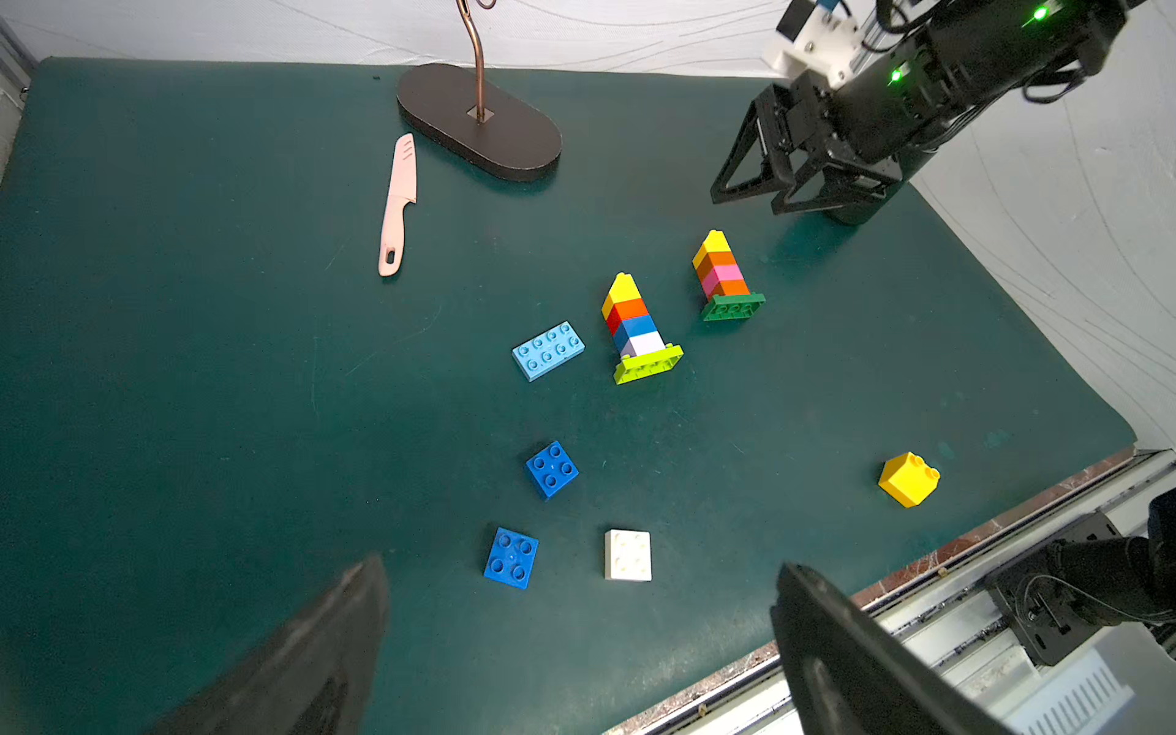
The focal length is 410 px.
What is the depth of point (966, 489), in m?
0.422
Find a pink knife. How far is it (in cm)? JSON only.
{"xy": [402, 187], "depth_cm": 44.9}
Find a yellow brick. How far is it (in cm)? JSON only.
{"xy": [908, 478], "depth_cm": 38.5}
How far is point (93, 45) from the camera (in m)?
0.444
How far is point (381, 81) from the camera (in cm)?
52.4
